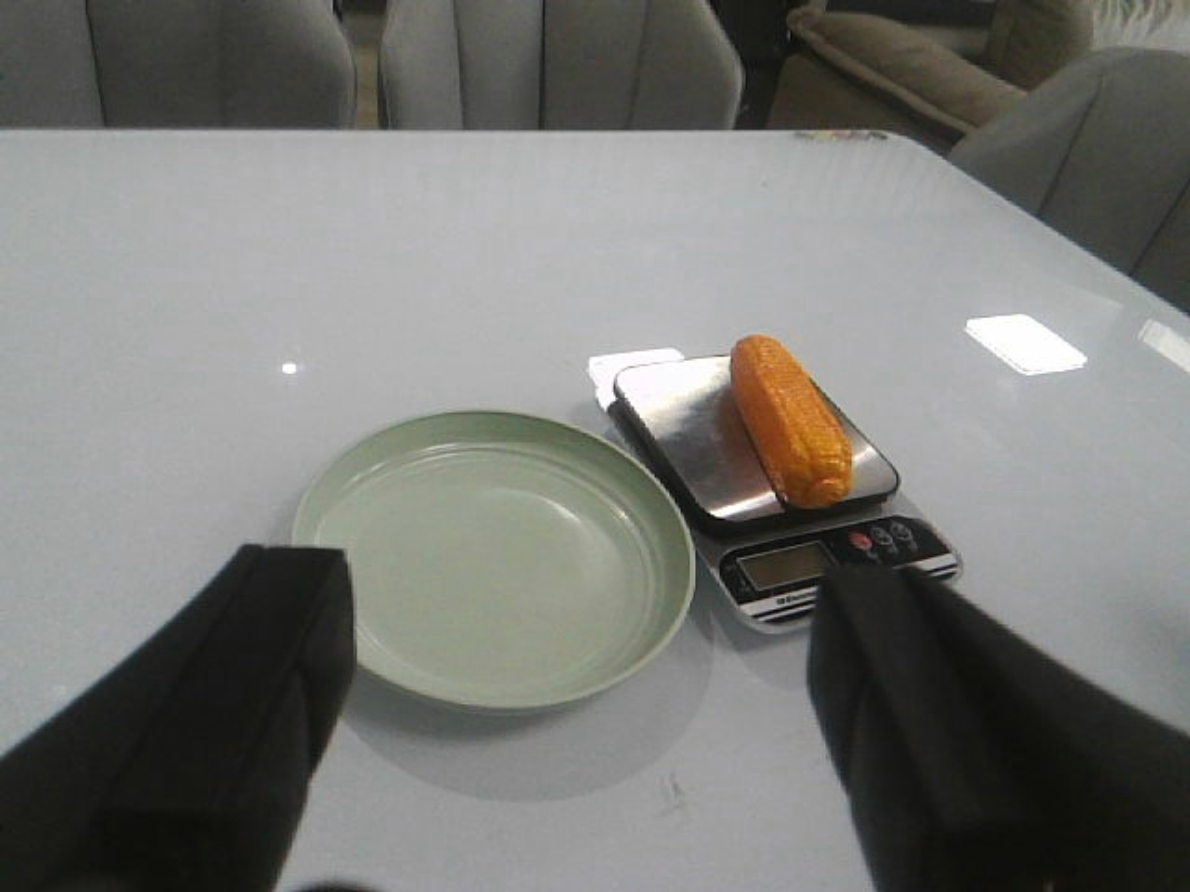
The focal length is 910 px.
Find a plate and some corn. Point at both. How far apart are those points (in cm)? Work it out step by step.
Plate: pixel (493, 554), depth: about 46.8 cm
Corn: pixel (791, 419), depth: about 49.1 cm
Gap across the image: about 17.2 cm
Depth gap = 49.1 - 46.8 = 2.3 cm
Distance = sqrt(gap across the image^2 + depth gap^2) = sqrt(17.2^2 + 2.3^2) = 17.4 cm
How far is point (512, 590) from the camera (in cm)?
45.2
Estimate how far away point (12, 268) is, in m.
0.613
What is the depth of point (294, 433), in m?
0.529
